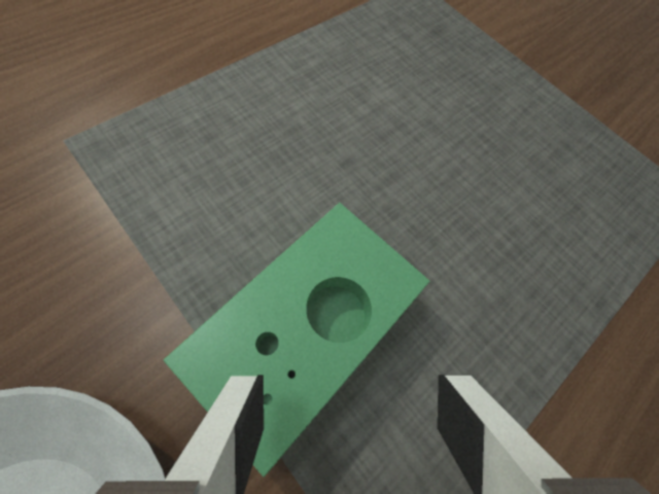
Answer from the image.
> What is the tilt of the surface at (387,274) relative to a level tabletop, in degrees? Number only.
0
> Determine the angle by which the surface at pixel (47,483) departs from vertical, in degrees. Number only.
90
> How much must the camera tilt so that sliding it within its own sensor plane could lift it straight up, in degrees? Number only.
67
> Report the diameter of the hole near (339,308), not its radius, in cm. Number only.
3.6
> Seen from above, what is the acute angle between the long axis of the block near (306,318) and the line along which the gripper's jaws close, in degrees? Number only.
47
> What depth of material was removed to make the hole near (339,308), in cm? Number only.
2.0
